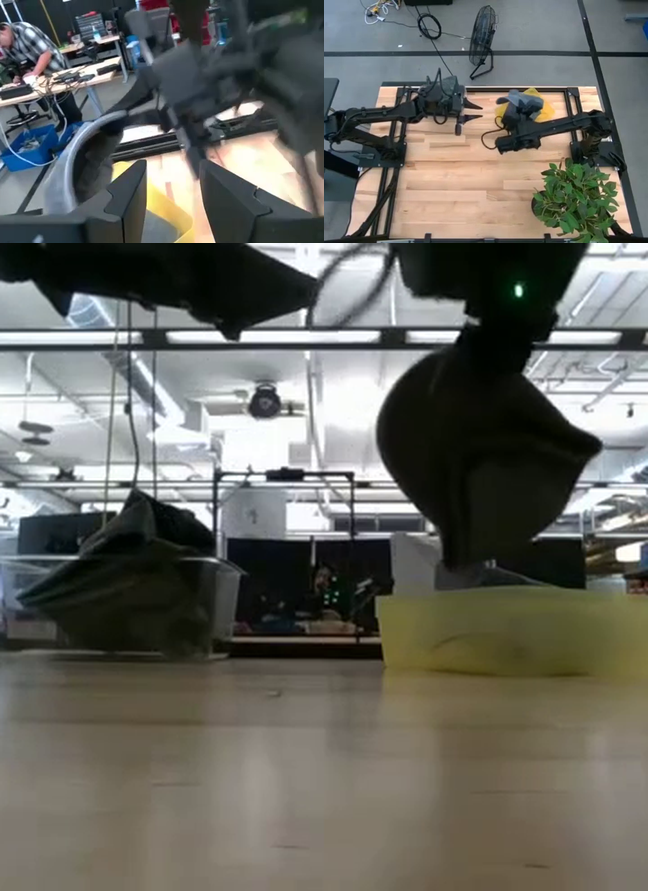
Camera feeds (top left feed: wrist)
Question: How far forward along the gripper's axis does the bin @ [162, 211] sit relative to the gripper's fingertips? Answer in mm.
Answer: 279mm

